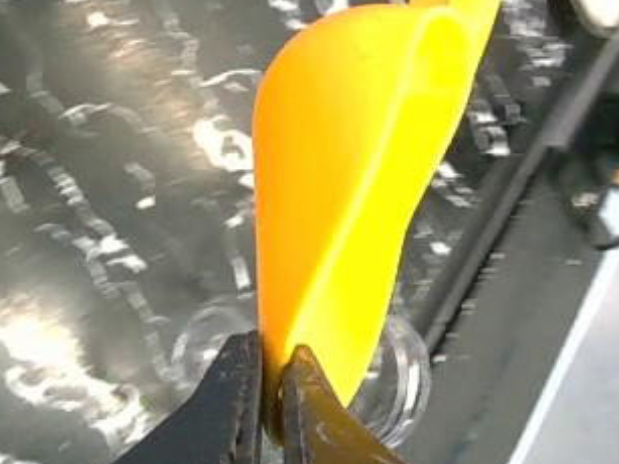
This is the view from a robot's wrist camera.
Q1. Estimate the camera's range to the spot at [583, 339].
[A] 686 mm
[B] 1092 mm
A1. A

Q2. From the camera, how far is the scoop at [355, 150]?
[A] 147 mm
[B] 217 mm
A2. A

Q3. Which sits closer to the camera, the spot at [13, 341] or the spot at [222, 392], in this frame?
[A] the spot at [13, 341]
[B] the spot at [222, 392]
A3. B

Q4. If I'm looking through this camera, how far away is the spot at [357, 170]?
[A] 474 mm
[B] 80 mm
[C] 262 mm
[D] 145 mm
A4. D

